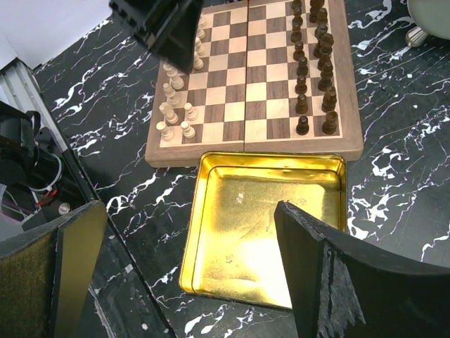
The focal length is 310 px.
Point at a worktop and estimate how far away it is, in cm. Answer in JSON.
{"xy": [412, 177], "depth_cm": 35.7}
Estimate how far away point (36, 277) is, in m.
0.087
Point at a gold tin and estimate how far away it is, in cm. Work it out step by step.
Location: (243, 225)
Endpoints: (255, 303), (279, 154)
Span in the image = √((279 − 255)² + (303 − 154)²) = 151 px
Physical span ≈ 17.5 cm
Distance from the camera = focal length × physical span ÷ span in the image = 310 × 17.5 ÷ 151 = 35.9 cm
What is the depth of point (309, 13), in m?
0.457
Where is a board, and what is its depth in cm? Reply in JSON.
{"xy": [173, 149], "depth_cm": 43.0}
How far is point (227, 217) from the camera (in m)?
0.393
